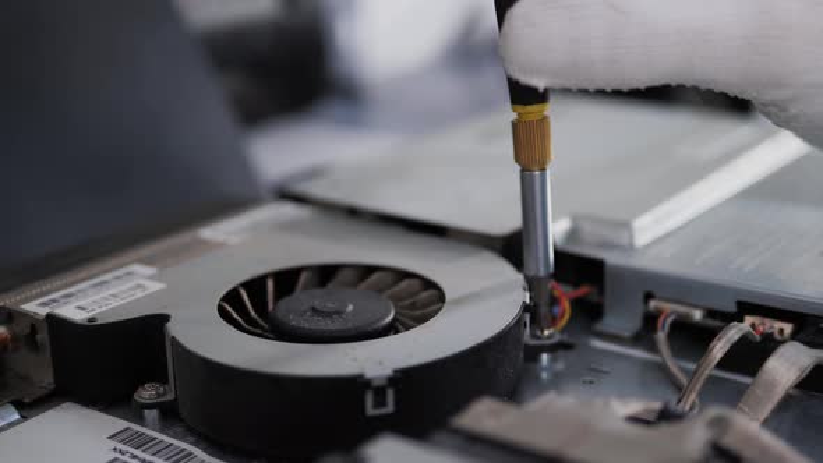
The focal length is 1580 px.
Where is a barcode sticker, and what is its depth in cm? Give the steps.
Pixel: (99, 293)
Edges: (24, 308), (156, 271)
Apparent size = sqrt((156 - 24)^2 + (308 - 271)^2) = 137 px
Physical size: about 2.9 cm
Distance from the camera = focal length * physical size / apparent size = 1580 * 2.9 / 137 = 33.4 cm
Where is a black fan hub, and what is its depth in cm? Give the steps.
Pixel: (332, 315)
Edges: (269, 318), (394, 313)
Apparent size = sqrt((394 - 269)^2 + (318 - 313)^2) = 125 px
Physical size: about 2.4 cm
Distance from the camera = focal length * physical size / apparent size = 1580 * 2.4 / 125 = 30.3 cm
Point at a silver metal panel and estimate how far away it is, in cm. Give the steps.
Pixel: (585, 170)
Edges: (292, 191), (798, 154)
Apparent size = sqrt((798 - 292)^2 + (191 - 154)^2) = 507 px
Physical size: about 12.9 cm
Distance from the camera = focal length * physical size / apparent size = 1580 * 12.9 / 507 = 40.2 cm
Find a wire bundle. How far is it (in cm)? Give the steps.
Pixel: (565, 303)
Edges: (554, 328), (580, 286)
Apparent size = sqrt((580 - 554)^2 + (328 - 286)^2) = 49 px
Physical size: about 1.1 cm
Distance from the camera = focal length * physical size / apparent size = 1580 * 1.1 / 49 = 35.5 cm
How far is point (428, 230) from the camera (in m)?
0.37
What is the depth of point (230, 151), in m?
0.41
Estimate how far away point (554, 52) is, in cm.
29.3
